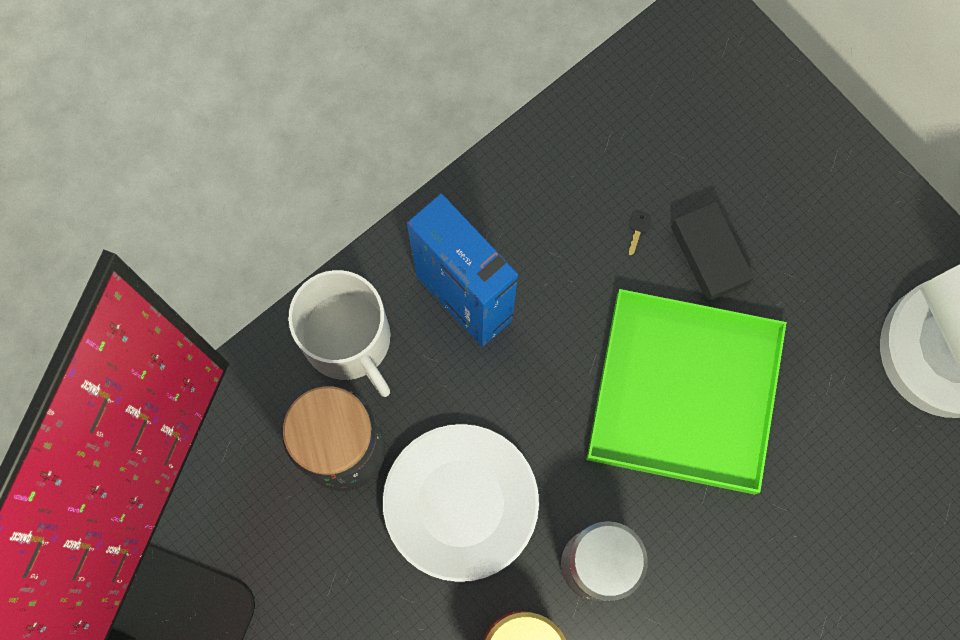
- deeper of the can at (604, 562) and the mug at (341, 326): mug
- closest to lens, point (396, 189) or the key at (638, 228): key at (638, 228)
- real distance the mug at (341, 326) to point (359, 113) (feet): 3.6
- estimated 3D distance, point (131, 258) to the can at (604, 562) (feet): 4.5
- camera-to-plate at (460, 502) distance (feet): 3.9
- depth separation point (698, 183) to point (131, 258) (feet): 3.0
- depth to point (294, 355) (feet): 4.0
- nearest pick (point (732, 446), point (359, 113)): point (732, 446)
